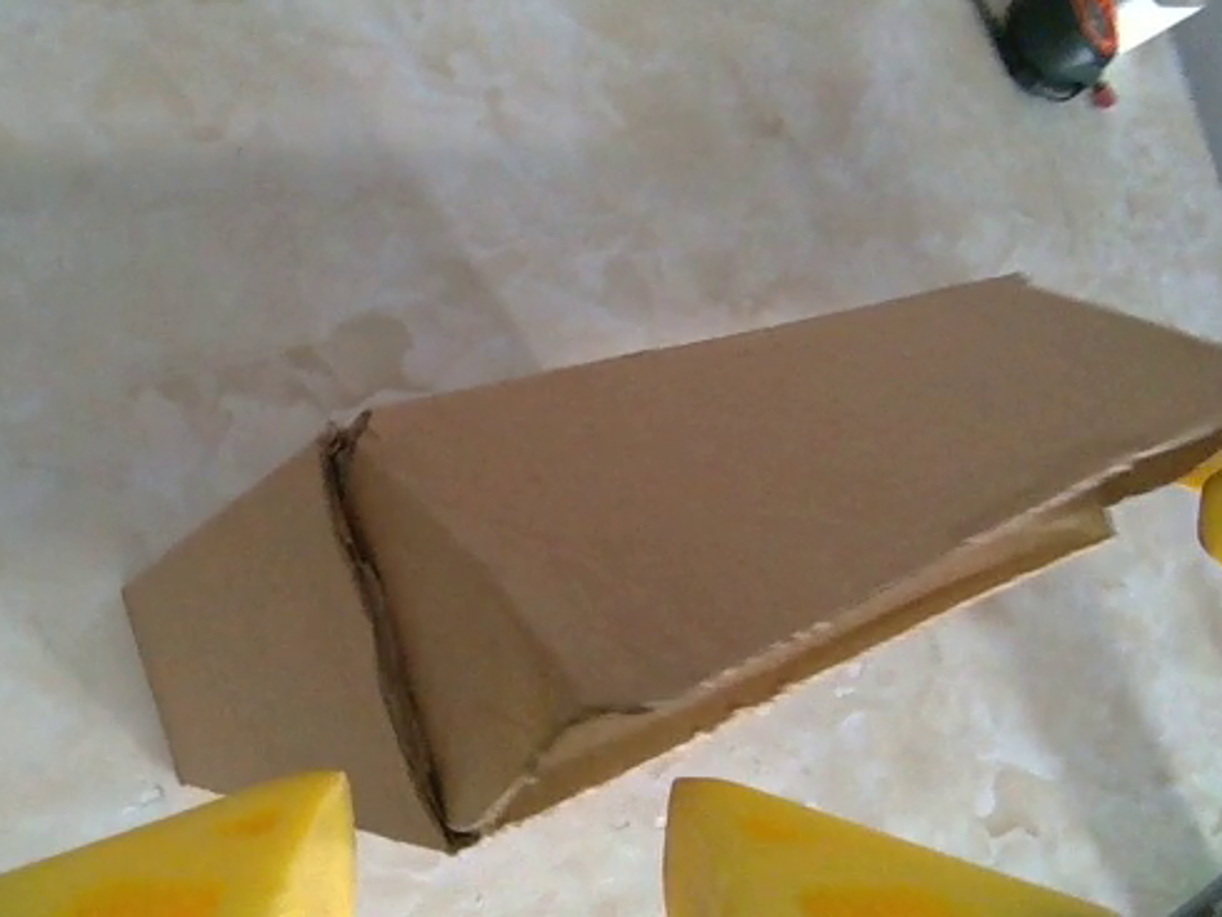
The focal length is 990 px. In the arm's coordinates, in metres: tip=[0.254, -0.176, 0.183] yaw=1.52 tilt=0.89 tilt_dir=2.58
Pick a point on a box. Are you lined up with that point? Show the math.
Box: pixel (668, 533)
Going straight down, the gripper lands at: (144, 781)
Error right in the image ≈ 0.029 m
Error up in the image ≈ 0.034 m
Image right, in the arm's axes = (cos(yaw), sin(yaw)) = (cos(1.52), sin(1.52)) = (0.051, 0.999)
Image up, in the arm's axes = (-sin(yaw), cos(yaw)) = (-0.999, 0.051)
Move = error right × image right + error up × image up = 0.029 × (0.051, 0.999) + 0.034 × (-0.999, 0.051) = (-0.032, 0.031) m
Goal = tip + move = (0.254, -0.176) + (-0.032, 0.031) = (0.222, -0.145) m
Length of the move = √((-0.032)² + 0.031²) = 0.045 m
Lined up (within 0.02 m)? 0.045 ≥ 0.02, so no
